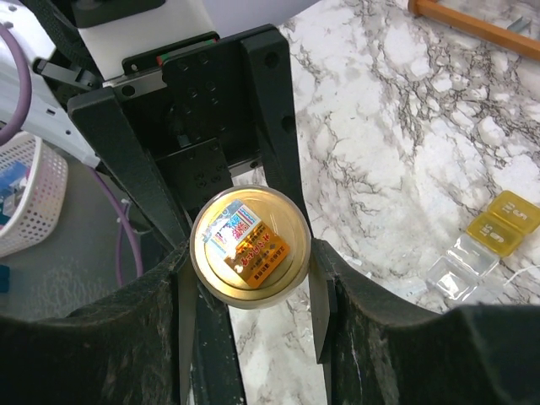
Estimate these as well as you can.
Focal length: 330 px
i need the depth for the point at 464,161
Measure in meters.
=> The point at 464,161 sits about 0.369 m away.
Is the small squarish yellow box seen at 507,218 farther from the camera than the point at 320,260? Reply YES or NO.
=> YES
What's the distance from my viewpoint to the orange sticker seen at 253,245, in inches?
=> Approximately 4.2 in.
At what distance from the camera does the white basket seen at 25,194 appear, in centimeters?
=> 56.2 cm.
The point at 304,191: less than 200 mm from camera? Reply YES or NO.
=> NO
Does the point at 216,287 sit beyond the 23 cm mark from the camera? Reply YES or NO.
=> NO
